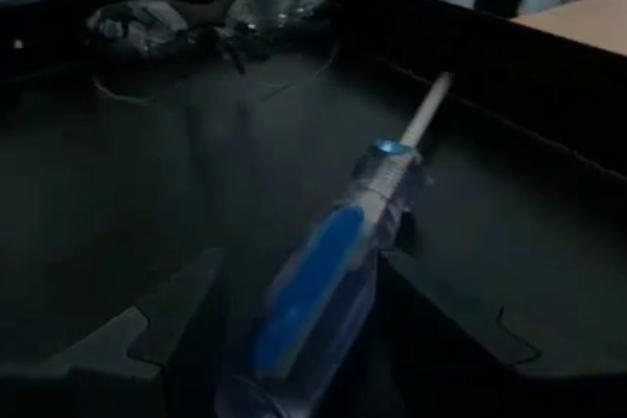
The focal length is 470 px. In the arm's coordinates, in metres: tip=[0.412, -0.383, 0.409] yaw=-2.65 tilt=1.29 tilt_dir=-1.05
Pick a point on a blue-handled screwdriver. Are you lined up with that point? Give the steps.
Blue-handled screwdriver: at (316, 291)
Where the gripper would land if lowered vertically: (300, 284)
Error right in the picture ≈ 0.003 m
Error up in the picture ≈ -0.003 m
Picture right, in the arm's axes = (cos(yaw), sin(yaw)) = (cos(-2.65), sin(-2.65)) = (-0.882, -0.472)
Picture up, in the arm's axes = (-sin(yaw), cos(yaw)) = (0.472, -0.882)
Move = error right × picture right + error up × picture up = 0.003 × (-0.882, -0.472) + (-0.003) × (0.472, -0.882) = (-0.004, 0.001) m
Goal = tip + move = (0.412, -0.383) + (-0.004, 0.001) = (0.408, -0.382) m
Distance to move = √((-0.004)² + 0.001²) = 0.004 m
Lined up (within 0.02 m)? 0.004 < 0.02, so yes
